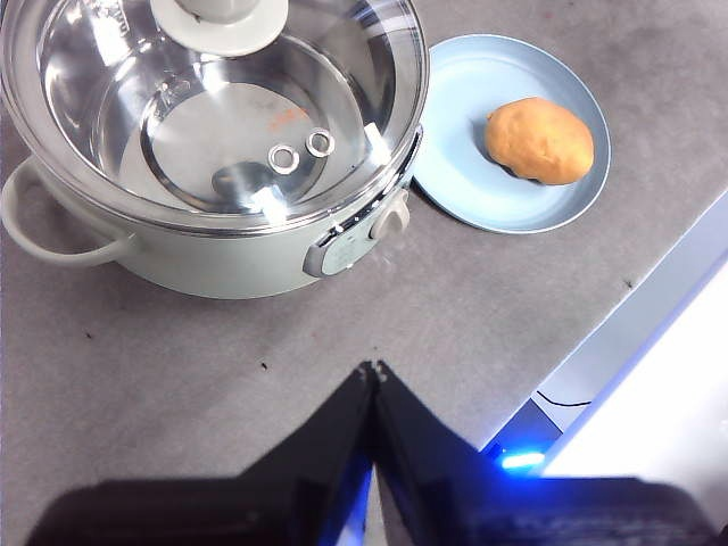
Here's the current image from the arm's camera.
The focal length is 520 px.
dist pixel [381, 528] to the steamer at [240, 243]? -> Approximately 224mm
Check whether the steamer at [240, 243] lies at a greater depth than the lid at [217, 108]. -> No
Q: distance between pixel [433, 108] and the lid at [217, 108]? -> Approximately 194mm
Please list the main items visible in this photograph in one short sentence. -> A pot with a glass lid, a light blue plate, a rounded orange-brown food-like item and a dark gripper are visible on and above a grey surface.
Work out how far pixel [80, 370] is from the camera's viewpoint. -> Approximately 364mm
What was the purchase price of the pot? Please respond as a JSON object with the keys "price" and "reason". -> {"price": null, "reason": "The price of the pot cannot be determined from the photograph."}
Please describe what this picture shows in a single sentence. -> The picture shows a pale electric pot with a transparent lid beside a light blue plate holding a rounded orange-brown item, all on a grey surface, with a dark gripper in the foreground.
